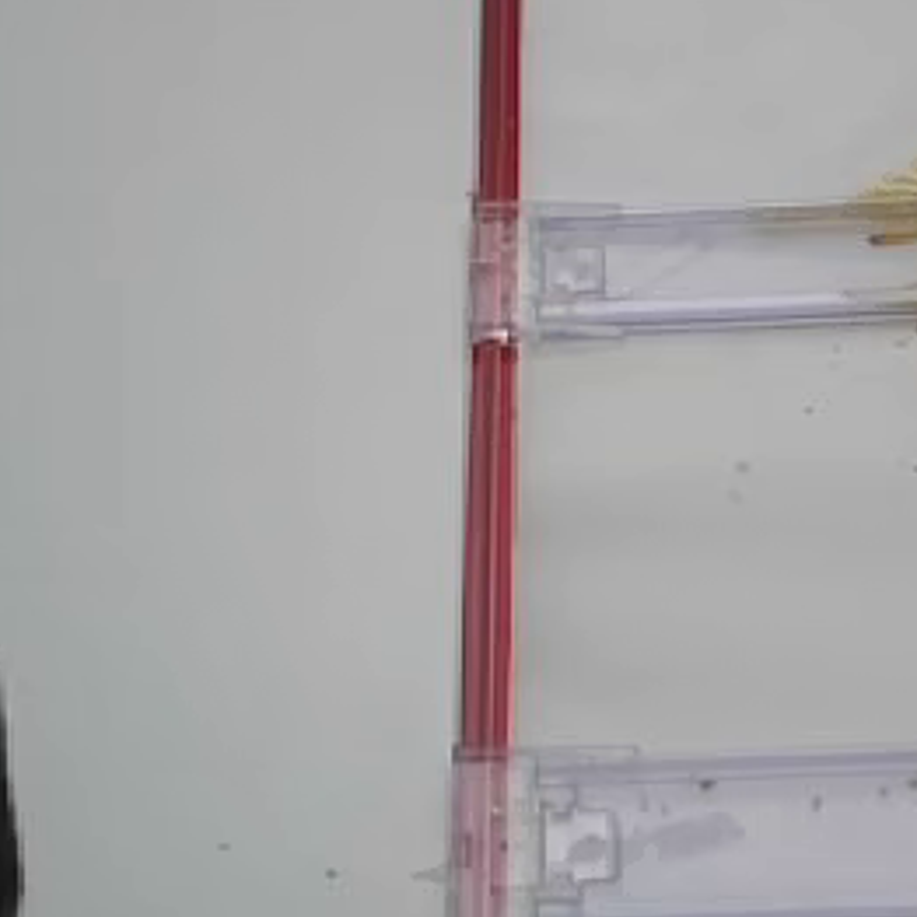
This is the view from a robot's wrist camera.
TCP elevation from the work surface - 21 cm
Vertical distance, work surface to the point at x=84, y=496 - 0 cm
